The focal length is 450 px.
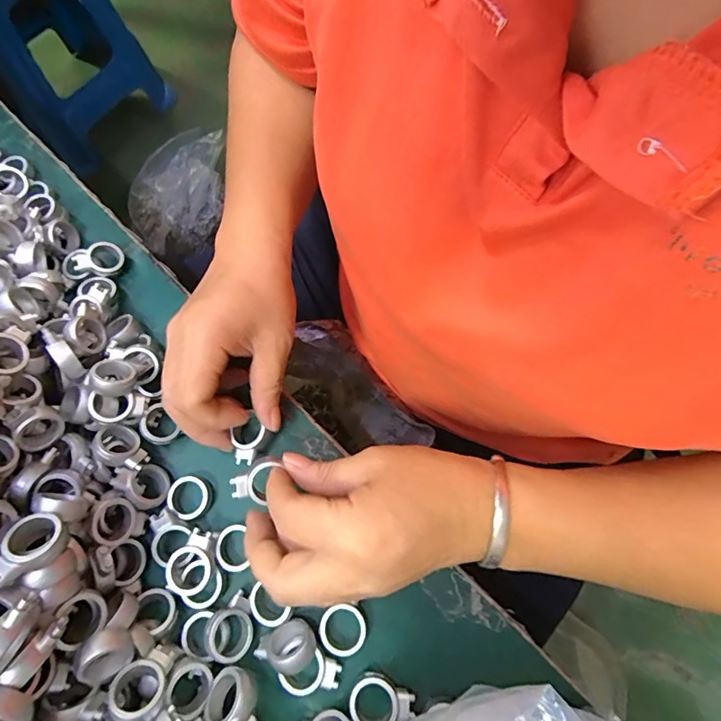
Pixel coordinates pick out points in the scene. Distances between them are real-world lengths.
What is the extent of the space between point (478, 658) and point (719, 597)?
0.123 metres

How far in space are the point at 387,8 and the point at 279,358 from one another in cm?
17.6

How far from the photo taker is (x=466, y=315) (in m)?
0.225

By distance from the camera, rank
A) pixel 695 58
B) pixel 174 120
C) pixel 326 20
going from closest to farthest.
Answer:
pixel 695 58, pixel 326 20, pixel 174 120

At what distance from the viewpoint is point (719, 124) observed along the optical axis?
0.106 metres

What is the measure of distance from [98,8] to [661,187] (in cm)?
125.0

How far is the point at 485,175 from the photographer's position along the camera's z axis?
0.602ft

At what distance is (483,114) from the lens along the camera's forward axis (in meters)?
0.165

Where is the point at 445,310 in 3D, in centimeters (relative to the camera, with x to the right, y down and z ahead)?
(4.3, -2.6, 23.5)

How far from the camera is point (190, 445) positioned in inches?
11.75

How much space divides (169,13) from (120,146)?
1.528 ft

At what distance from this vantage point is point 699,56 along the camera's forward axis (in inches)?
4.18

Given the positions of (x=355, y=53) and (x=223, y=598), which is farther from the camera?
(x=223, y=598)

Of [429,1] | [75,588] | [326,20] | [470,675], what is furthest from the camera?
[470,675]

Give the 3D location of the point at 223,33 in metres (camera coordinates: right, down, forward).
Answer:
(-0.455, -1.078, 1.413)

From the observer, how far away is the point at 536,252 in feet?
0.606

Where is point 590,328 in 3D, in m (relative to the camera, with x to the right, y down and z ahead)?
(0.088, -0.013, 0.180)

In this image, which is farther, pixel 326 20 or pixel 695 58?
pixel 326 20

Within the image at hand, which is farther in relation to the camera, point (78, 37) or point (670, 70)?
point (78, 37)

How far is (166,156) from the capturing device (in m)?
1.017

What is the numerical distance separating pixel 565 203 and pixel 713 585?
7.23 inches

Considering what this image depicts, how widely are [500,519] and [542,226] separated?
0.133 metres

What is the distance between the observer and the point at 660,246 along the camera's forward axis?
0.148m
